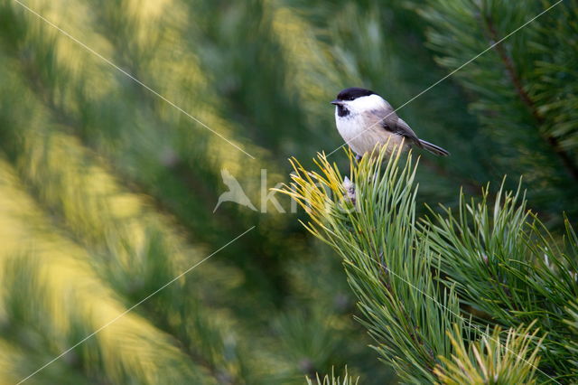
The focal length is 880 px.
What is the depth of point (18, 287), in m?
0.695
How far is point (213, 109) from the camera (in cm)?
74.3
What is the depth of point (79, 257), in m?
0.745
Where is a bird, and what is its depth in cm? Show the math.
Position in the image: (374, 124)
Edge pixels: (330, 102), (446, 155)
Apparent size = sqrt((446 - 330)^2 + (155 - 102)^2) = 128 px
Physical size: about 11.0 cm
Depth = focal length * physical size / apparent size = 880 * 11.0 / 128 = 75.6 cm
